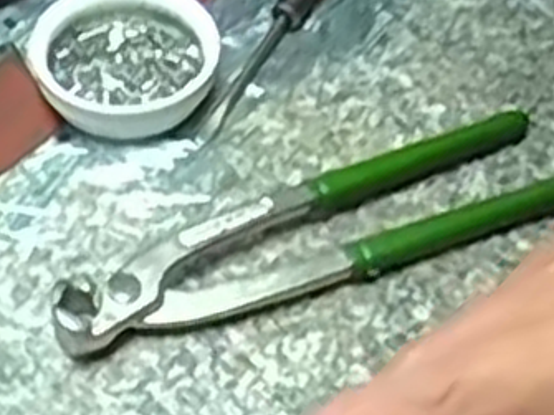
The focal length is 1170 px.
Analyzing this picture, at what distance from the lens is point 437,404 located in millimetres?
250

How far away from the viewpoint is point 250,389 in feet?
1.305

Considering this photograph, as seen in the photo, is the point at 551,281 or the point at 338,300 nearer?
the point at 551,281

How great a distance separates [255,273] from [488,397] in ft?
0.614

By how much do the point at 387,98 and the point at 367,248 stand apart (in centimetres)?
9.0

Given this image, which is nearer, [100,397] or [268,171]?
[100,397]

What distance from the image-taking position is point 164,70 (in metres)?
0.470

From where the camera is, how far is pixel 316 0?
516mm

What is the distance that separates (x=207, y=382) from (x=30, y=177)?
111mm

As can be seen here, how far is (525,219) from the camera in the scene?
0.449 meters

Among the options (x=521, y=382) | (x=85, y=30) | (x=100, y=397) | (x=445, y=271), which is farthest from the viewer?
(x=85, y=30)

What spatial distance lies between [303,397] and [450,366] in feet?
0.495

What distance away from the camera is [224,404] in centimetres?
39.3

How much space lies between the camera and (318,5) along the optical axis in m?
0.519

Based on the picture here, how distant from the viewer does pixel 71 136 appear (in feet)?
1.500

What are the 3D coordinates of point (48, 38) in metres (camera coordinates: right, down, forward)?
(-0.092, -0.068, 0.465)

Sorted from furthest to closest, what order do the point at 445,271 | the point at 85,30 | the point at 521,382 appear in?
the point at 85,30, the point at 445,271, the point at 521,382

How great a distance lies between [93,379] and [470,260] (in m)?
0.145

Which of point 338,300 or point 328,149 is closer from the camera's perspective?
point 338,300

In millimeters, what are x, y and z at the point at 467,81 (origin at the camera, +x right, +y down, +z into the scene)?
(80, -53, 499)

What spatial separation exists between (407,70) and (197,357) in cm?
16.8

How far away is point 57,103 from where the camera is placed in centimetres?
45.9

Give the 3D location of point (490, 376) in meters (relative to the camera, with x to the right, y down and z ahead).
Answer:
(0.044, 0.034, 0.248)
